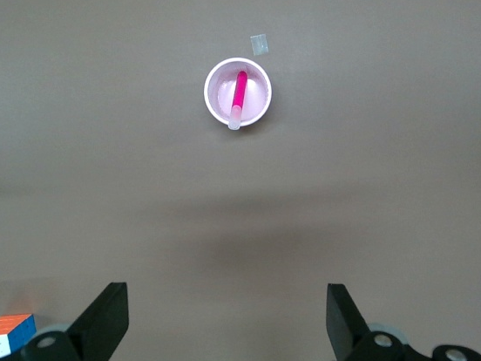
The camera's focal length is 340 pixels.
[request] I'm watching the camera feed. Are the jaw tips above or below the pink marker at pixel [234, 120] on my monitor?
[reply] below
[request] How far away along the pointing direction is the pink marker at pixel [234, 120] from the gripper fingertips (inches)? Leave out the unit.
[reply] 11.7
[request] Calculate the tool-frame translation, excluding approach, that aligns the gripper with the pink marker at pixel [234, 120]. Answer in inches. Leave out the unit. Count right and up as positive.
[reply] -0.4, 3.7
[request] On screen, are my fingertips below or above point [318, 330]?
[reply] above
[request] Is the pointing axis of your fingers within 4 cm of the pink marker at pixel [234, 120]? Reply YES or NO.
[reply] NO
